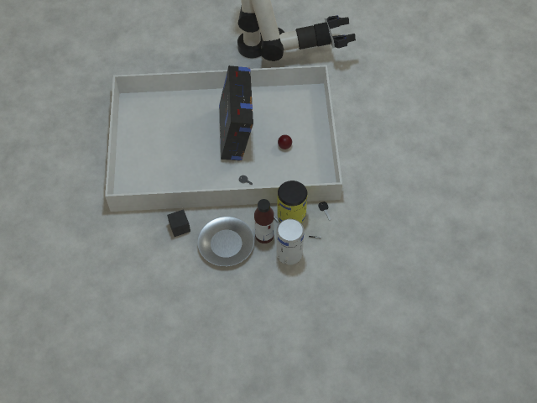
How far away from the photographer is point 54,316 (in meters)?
1.812

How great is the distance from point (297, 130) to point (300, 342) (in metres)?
0.617

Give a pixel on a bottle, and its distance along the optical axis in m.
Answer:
(264, 222), 1.823 m

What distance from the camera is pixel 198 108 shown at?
84.22 inches

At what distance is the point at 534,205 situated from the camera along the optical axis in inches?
77.45

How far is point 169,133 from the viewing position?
209.3cm

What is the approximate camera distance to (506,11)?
7.665 ft

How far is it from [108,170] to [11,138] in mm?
349

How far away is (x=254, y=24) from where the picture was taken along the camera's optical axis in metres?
2.129

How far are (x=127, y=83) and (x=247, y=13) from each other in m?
0.392

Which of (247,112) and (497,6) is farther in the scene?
(497,6)

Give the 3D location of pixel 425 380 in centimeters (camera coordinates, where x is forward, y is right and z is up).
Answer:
(172.3, 35.9, -40.8)

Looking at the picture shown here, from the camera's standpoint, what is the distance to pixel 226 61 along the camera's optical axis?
2.235m

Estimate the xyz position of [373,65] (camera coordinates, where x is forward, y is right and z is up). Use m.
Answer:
(2.225, 0.310, 0.401)

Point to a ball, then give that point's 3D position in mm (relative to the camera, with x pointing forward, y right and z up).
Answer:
(284, 142), at (2032, 44, 159)

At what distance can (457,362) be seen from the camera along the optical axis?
1746mm

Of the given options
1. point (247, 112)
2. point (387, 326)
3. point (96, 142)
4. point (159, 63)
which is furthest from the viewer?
point (159, 63)

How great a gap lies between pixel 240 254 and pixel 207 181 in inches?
9.49

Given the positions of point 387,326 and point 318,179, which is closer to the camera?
point 387,326
